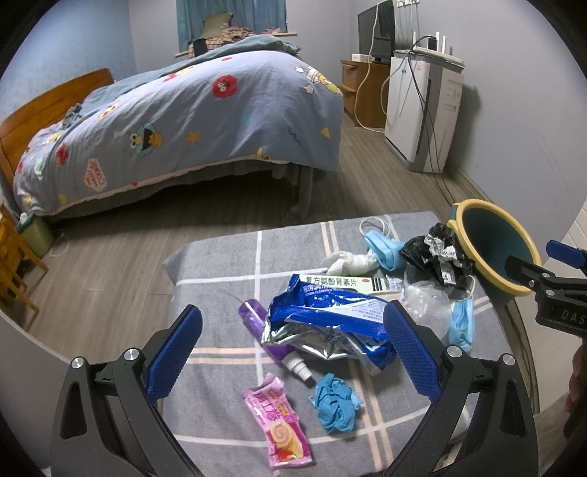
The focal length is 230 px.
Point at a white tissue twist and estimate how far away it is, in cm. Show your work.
Location: (349, 261)
Edges: (350, 252), (350, 276)
Size in pixels = 276 - 252 = 24 px
Real size: about 3.5 cm
Depth = focal length * real size / size in pixels = 230 * 3.5 / 24 = 33.5 cm
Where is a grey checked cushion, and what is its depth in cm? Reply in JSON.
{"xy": [228, 264], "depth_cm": 36.5}
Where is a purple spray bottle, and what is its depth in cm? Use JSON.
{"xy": [252, 315], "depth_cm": 27.3}
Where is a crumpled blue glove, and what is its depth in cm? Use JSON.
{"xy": [336, 404], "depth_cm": 18.7}
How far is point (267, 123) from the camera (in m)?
0.56
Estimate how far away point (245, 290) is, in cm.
33.1
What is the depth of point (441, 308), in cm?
24.2
